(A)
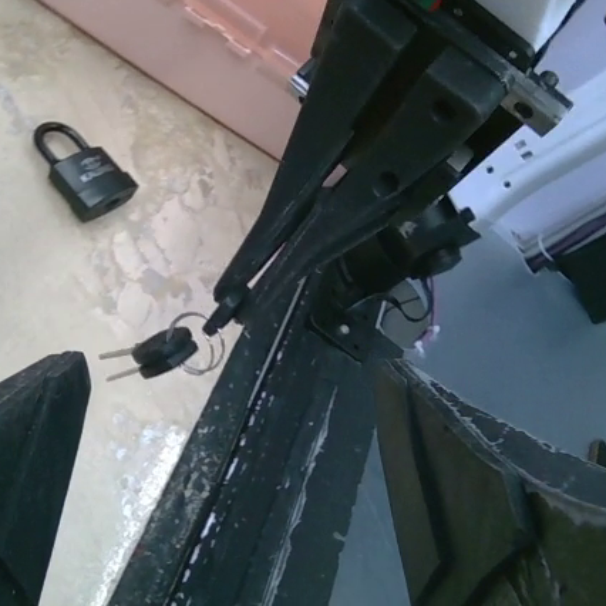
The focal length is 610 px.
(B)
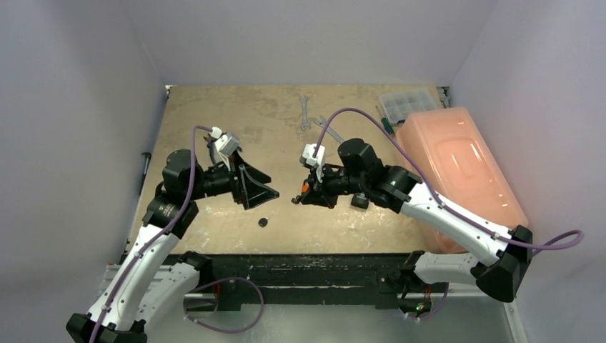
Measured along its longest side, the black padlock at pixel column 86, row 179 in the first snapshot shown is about nine centimetres.
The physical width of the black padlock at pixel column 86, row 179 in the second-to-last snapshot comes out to five centimetres.
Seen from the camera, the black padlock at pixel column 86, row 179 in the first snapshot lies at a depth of forty-eight centimetres.
